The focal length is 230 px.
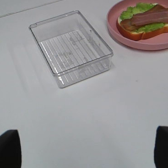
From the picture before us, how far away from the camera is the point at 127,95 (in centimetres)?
44.9

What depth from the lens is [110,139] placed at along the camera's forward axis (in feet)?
1.276

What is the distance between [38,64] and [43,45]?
0.068m

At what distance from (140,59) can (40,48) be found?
8.97 inches

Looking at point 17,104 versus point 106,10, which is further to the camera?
point 106,10

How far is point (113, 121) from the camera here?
412 millimetres

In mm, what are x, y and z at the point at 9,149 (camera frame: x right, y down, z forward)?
(-34, 30, 104)

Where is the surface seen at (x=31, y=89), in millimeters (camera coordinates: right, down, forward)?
(-110, 12, 479)

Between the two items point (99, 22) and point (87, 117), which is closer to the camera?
point (87, 117)

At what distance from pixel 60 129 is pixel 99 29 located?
0.307 m

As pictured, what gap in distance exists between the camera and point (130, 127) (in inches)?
15.82

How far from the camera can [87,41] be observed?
56.8 cm

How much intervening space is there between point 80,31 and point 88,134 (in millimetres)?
302

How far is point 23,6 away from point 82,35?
0.817 ft

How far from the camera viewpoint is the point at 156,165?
11.8 cm

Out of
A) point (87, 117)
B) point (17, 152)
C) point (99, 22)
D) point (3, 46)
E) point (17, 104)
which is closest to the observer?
point (17, 152)

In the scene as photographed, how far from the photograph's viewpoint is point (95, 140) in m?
0.391

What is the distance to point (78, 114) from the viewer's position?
1.405 feet

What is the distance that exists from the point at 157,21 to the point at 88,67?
0.219 m

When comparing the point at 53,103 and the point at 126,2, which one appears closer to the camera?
the point at 53,103

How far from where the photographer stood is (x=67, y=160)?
371mm

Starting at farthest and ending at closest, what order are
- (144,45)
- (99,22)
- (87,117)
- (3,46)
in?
(99,22) > (3,46) > (144,45) > (87,117)

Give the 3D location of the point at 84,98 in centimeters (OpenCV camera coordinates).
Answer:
(0.0, 2.9, 45.3)
